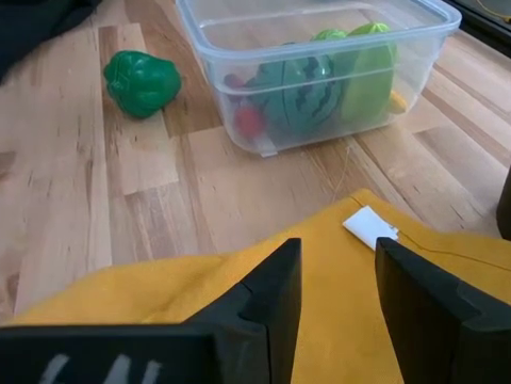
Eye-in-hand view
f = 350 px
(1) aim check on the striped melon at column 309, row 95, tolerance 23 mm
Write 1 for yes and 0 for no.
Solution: 0
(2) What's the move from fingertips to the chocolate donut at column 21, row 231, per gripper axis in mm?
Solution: I don't see the chocolate donut anywhere in the frame.
